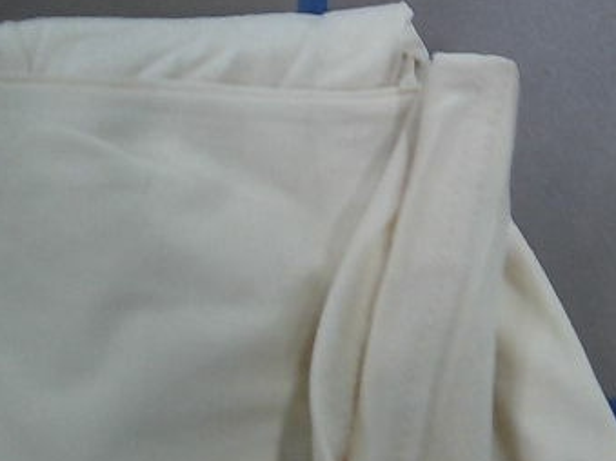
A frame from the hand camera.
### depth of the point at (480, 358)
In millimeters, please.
Around 222 millimeters.

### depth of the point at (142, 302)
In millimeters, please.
Around 230 millimeters.

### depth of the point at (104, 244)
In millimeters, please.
Around 233 millimeters.

